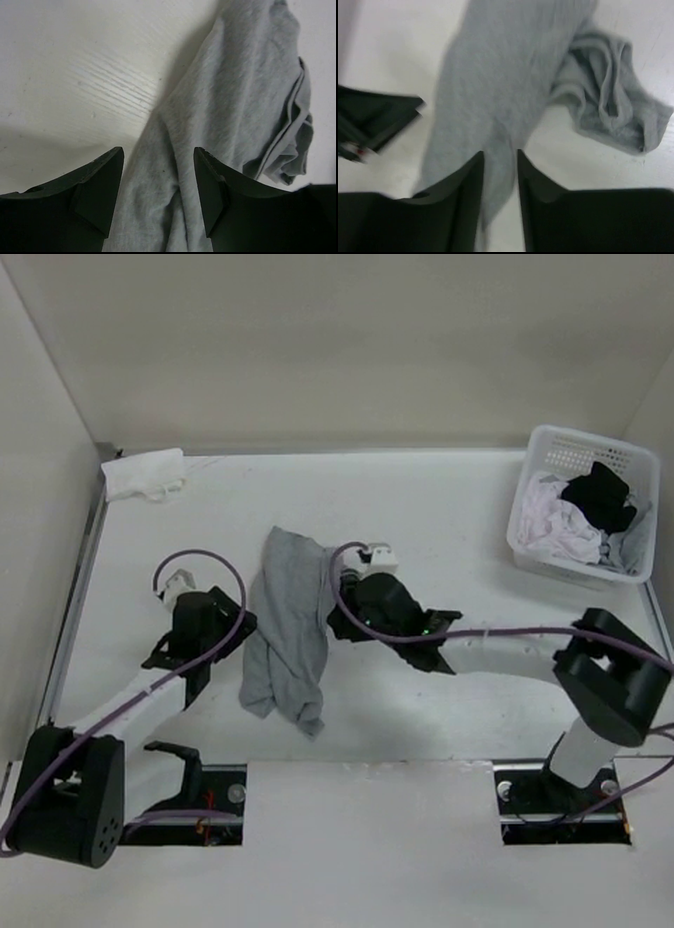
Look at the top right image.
Query: Sideways move to line up with the garment at (617, 110), please.
Result: 10.2 cm to the right.
Query: Along the gripper's pointing direction, how far is the fingertip plane from the garment at (617, 110)?
Result: About 4.5 cm.
